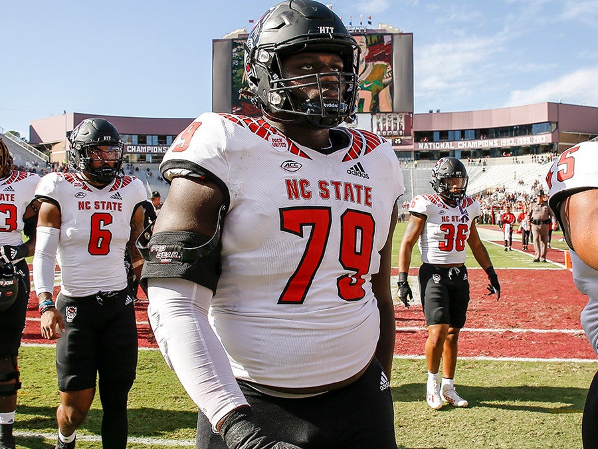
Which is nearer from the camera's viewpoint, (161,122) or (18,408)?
(18,408)

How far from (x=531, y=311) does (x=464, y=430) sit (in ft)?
18.4

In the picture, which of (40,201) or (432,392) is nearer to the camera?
(40,201)

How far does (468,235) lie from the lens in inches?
244

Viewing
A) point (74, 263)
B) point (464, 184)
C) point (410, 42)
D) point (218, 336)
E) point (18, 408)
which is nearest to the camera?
point (218, 336)

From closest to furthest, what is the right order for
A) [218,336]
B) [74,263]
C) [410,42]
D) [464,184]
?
[218,336] → [74,263] → [464,184] → [410,42]

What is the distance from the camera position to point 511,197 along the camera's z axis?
46991 mm

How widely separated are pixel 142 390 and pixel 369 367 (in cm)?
411

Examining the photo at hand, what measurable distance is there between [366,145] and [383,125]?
50269 millimetres

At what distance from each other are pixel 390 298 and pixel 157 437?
2851mm

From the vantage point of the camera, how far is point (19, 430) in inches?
180

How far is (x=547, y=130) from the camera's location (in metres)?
62.5

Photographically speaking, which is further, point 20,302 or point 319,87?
point 20,302

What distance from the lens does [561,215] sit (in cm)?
211

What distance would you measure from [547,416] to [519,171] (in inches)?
2289

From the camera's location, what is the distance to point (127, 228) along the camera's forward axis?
14.0ft

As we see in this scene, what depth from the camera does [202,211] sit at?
170 cm

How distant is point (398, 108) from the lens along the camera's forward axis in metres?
45.5

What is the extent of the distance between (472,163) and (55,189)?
6585 centimetres

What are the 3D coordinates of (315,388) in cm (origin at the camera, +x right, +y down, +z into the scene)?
(6, 55, 188)

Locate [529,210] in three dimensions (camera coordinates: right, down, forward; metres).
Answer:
(9.24, -0.56, 22.84)

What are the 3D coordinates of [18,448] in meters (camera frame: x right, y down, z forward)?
(-2.10, 1.68, 4.22)

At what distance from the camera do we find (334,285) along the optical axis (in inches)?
75.8
